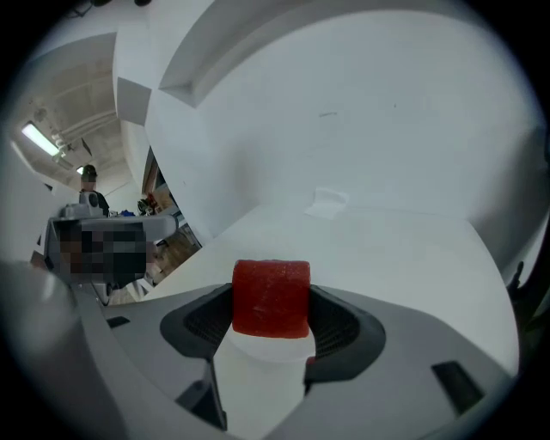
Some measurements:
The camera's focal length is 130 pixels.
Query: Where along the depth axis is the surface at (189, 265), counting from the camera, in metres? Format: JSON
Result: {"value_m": 0.335}
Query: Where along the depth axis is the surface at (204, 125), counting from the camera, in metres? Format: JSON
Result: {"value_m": 0.506}
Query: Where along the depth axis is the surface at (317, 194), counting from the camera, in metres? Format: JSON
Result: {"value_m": 0.423}
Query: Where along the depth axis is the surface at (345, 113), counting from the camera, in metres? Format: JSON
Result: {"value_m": 0.252}
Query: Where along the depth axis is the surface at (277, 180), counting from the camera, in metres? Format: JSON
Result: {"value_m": 0.482}
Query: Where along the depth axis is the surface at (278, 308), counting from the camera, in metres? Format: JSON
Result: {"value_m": 0.082}
